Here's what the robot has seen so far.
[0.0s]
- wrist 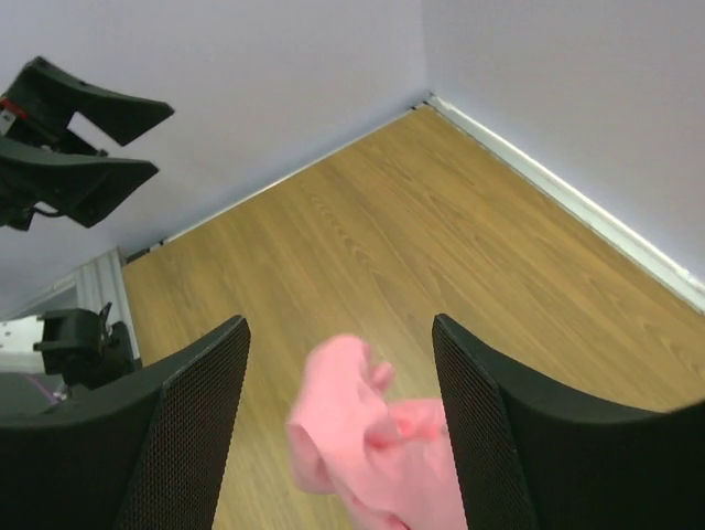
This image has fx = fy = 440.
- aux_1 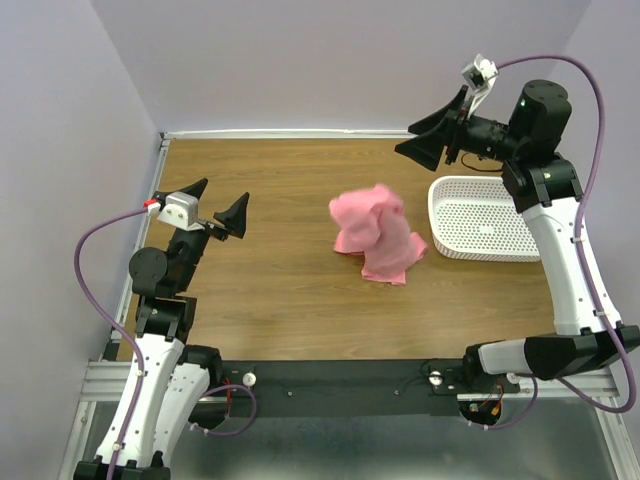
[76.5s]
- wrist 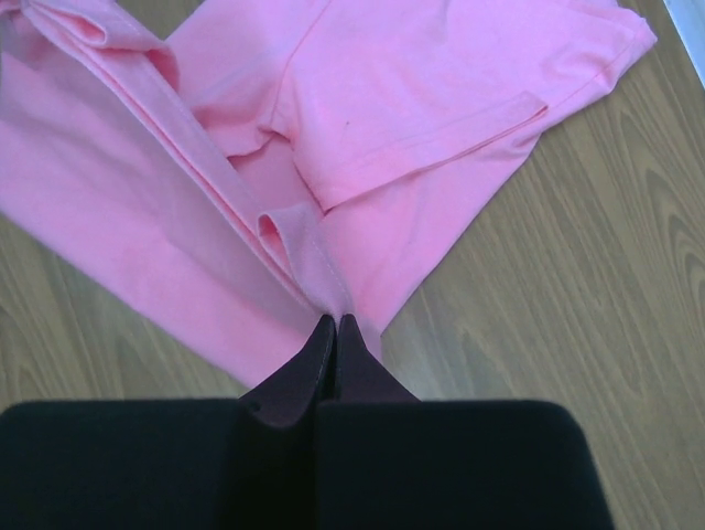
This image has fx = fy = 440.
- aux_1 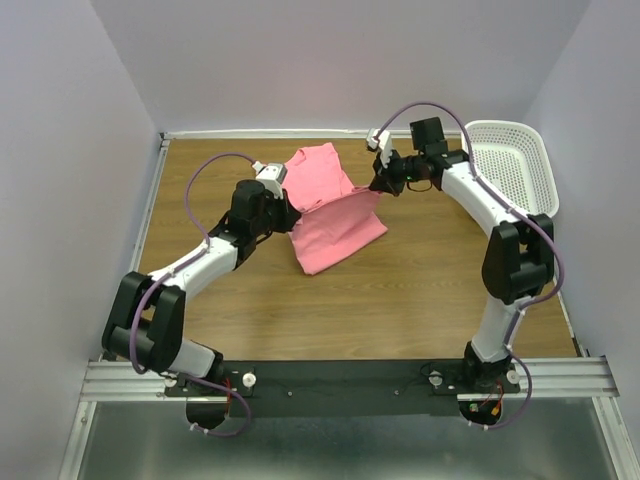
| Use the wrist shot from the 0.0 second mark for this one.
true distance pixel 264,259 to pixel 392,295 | 24.0 centimetres |
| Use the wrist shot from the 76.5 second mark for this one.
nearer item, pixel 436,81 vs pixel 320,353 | Pixel 320,353 |
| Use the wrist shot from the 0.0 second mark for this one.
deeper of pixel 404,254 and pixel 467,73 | Pixel 467,73 |
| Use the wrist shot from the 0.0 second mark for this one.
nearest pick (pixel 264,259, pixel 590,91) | Pixel 590,91 |
